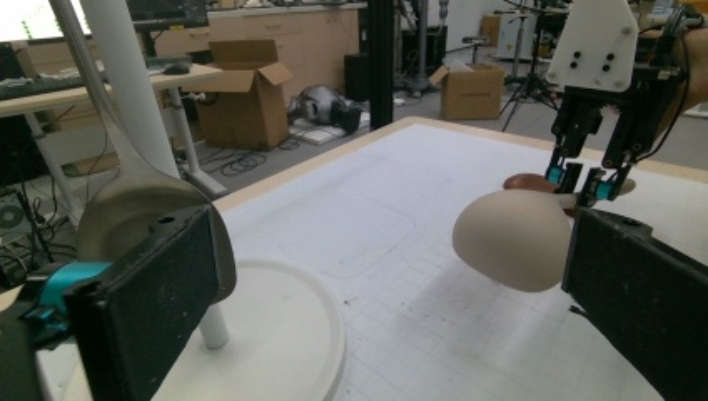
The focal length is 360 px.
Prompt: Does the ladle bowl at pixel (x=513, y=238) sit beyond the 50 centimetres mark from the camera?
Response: no

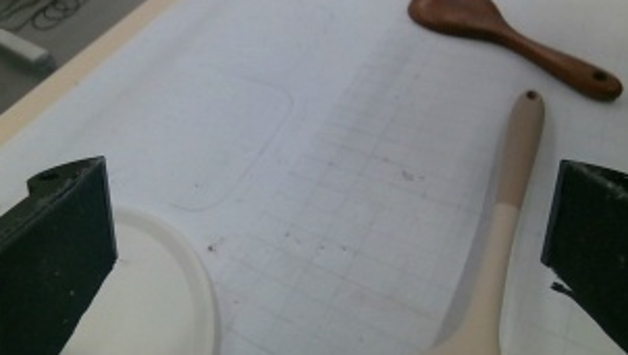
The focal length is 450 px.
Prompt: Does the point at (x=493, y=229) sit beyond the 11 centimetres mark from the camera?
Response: yes

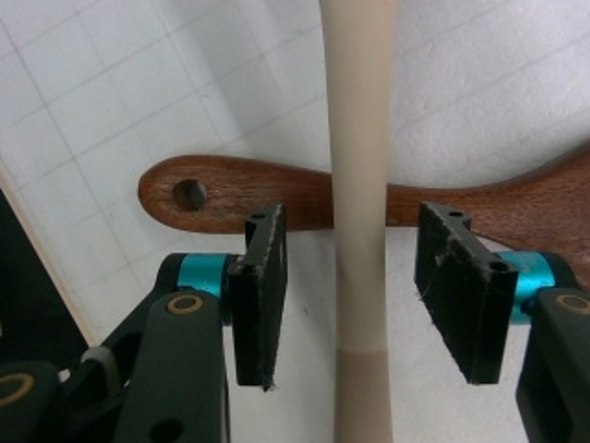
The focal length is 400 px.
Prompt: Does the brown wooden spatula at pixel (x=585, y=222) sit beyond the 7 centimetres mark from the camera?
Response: yes

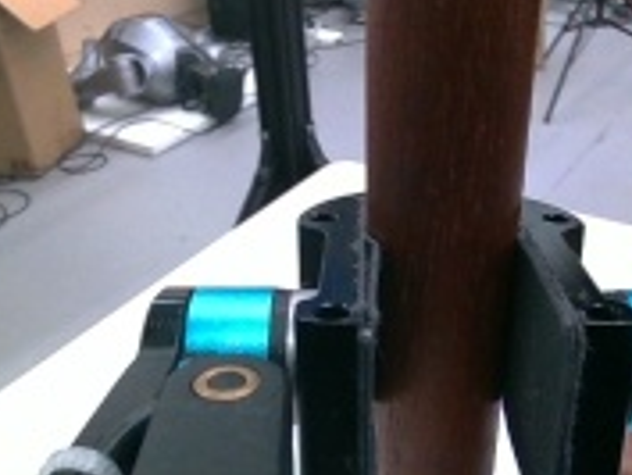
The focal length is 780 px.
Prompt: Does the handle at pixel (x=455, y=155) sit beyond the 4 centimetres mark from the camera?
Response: yes

